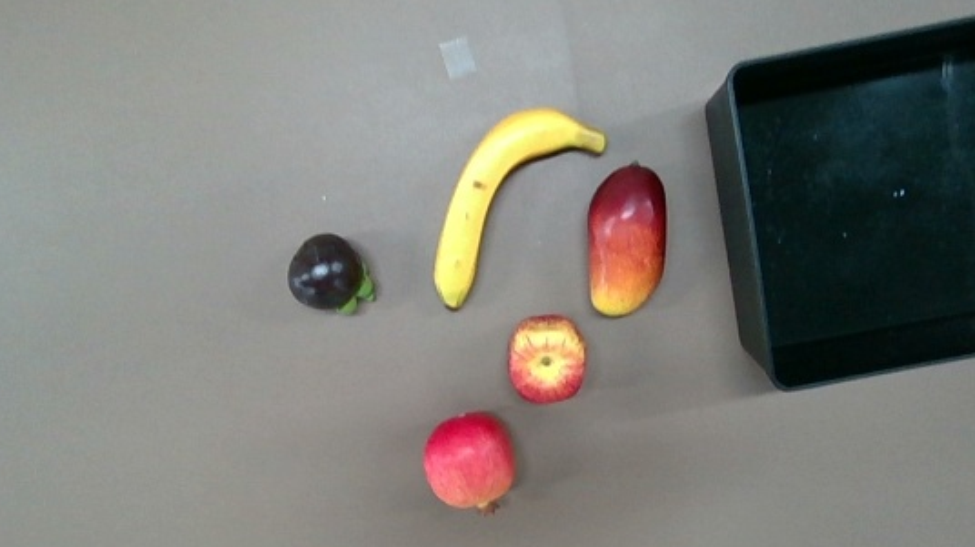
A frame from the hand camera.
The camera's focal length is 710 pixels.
> Which image half, left or right, should the arm drop a lid in so it shares a side with the part of the box at pixel [897, 169]?
A: right
B: left
A
> In a top-to-bottom list of what's in the photo, would the banana be placed ahead of the pomegranate?
A: no
B: yes
B
